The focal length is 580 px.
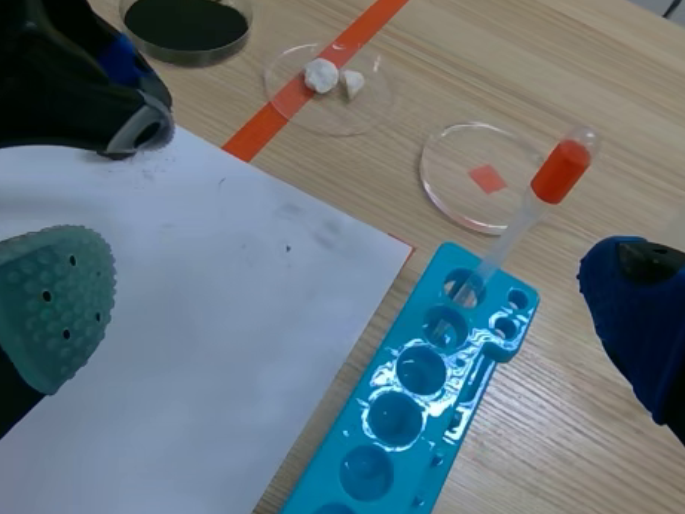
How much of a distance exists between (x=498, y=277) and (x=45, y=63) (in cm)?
19.4

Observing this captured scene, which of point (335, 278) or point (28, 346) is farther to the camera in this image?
point (335, 278)

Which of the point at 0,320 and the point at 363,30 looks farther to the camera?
the point at 363,30

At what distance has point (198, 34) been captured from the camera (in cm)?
41.1

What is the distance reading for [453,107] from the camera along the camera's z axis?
0.412 meters

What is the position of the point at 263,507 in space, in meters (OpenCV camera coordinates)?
(-0.034, 0.110, 0.262)

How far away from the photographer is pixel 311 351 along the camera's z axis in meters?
0.303

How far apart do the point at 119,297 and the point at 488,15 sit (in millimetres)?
368

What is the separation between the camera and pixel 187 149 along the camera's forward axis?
1.188 ft

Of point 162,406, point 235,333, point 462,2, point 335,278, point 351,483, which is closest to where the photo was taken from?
point 351,483

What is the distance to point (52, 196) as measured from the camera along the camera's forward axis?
13.13 inches

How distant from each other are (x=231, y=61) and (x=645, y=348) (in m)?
0.370

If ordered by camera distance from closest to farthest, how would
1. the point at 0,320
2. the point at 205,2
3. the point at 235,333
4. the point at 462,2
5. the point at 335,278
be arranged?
the point at 0,320
the point at 235,333
the point at 335,278
the point at 205,2
the point at 462,2

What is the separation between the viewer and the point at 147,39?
1.315 feet

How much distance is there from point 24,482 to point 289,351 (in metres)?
0.123

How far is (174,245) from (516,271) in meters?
0.197

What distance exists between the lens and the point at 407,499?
20.1cm

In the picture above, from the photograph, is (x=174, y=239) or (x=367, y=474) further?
(x=174, y=239)

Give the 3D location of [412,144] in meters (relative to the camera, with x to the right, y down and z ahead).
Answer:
(0.048, -0.076, 0.388)

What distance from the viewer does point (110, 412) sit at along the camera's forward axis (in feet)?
0.909

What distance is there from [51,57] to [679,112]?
0.447 m

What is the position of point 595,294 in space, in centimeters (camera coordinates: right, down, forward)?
(4.9, 0.7, 10.9)

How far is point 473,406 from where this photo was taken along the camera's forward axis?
0.753 feet
